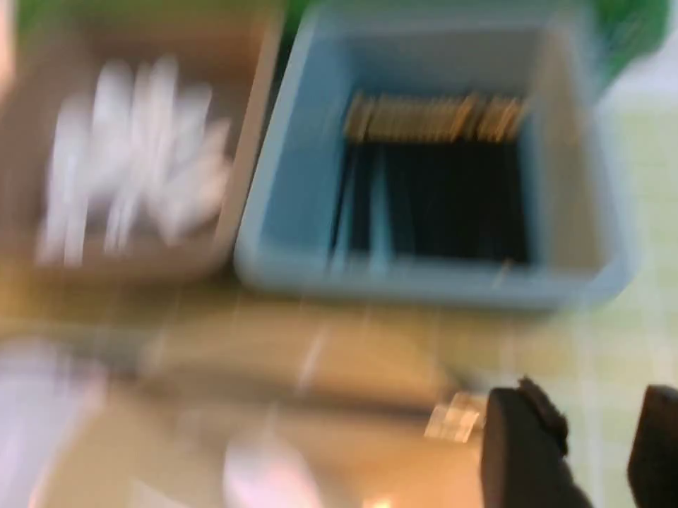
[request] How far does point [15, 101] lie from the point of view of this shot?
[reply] Estimated at 55.4 centimeters.
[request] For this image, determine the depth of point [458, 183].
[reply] 54.0 centimeters from the camera.
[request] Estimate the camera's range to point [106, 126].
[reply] I'd say 60.7 centimeters.
